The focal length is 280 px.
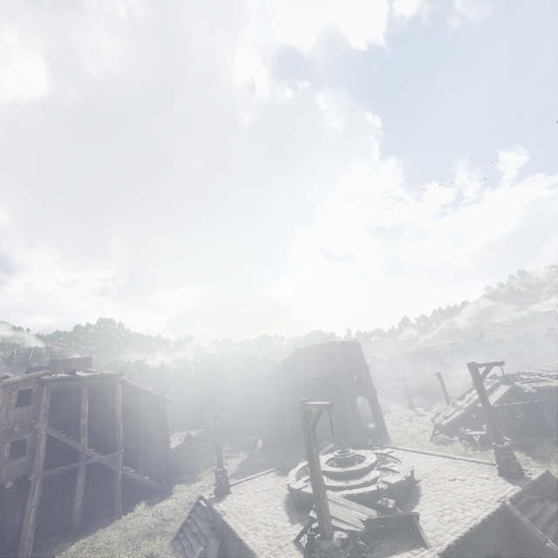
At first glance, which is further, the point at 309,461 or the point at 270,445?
the point at 270,445

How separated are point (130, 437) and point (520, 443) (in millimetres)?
29175

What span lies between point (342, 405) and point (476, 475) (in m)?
16.9

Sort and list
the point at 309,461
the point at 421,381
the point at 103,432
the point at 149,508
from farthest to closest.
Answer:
the point at 421,381 → the point at 103,432 → the point at 149,508 → the point at 309,461

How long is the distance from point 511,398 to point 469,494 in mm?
23300

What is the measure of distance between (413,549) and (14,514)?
2240 cm

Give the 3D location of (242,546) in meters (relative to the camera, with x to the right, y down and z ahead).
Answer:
(-1.35, 9.97, 10.41)

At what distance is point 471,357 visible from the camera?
73188 millimetres

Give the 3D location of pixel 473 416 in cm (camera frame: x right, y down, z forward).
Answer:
(1845, 1300, 2642)

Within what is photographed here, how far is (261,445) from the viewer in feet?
100.0

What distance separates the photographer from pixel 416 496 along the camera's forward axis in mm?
11797

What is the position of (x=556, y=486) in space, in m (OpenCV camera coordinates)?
(11.85, 8.84, 11.91)

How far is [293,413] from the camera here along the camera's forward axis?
120 feet

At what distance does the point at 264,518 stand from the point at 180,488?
44.2ft

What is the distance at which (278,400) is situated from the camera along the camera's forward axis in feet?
108

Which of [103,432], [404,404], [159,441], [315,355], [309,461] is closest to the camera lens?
[309,461]

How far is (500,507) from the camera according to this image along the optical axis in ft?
32.6

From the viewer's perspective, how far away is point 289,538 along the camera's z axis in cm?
1029

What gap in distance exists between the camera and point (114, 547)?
48.0 ft

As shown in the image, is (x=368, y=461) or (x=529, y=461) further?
(x=529, y=461)

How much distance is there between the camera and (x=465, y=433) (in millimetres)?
21797

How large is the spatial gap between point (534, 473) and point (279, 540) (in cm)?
1104

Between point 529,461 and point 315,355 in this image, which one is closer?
point 529,461
